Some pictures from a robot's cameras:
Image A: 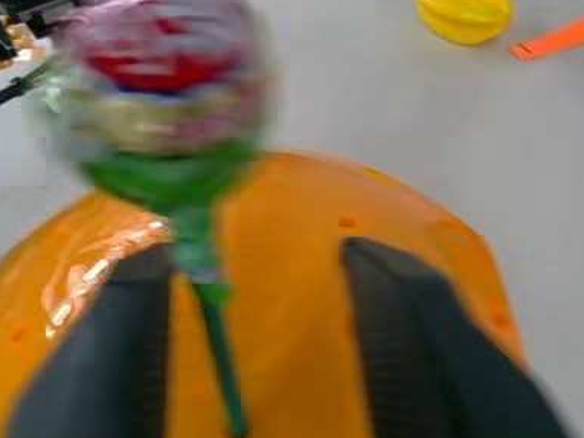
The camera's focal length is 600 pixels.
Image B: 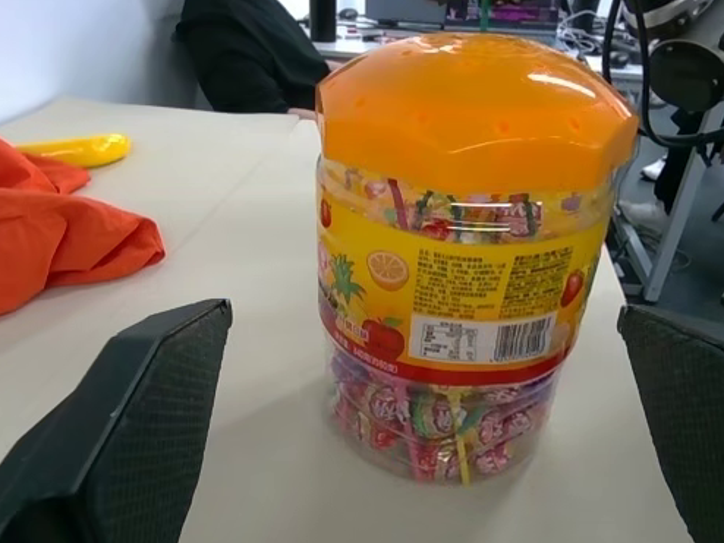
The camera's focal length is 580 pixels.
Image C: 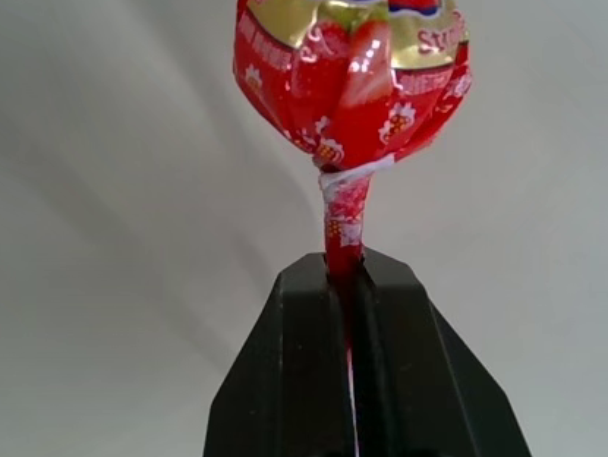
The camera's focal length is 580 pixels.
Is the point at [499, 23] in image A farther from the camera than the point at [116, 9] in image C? Yep
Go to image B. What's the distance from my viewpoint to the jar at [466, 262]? ~206mm
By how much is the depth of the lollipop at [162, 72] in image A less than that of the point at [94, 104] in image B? 778mm
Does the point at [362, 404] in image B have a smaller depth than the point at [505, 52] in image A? Yep
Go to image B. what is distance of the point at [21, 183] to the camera ~523mm
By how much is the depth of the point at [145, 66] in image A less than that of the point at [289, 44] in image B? 1137mm
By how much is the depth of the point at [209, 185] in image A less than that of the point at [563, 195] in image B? 110mm
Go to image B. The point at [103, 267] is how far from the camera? ~422mm
